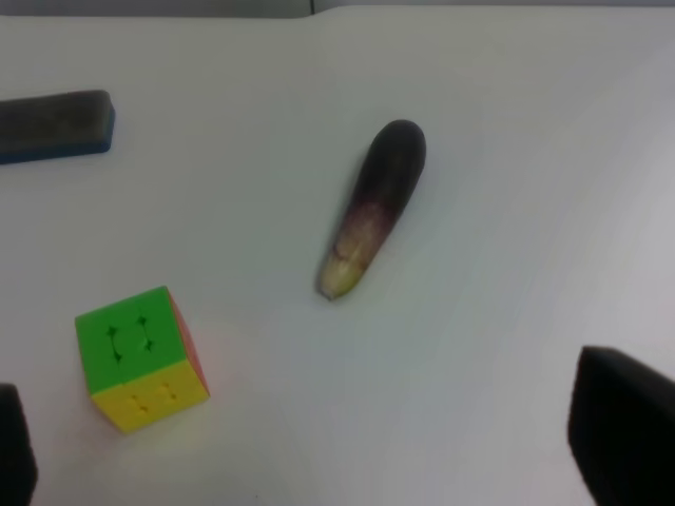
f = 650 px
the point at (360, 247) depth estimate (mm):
428
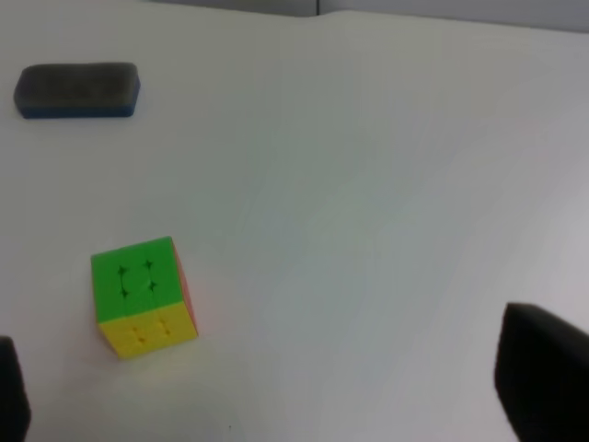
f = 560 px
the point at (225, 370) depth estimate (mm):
383
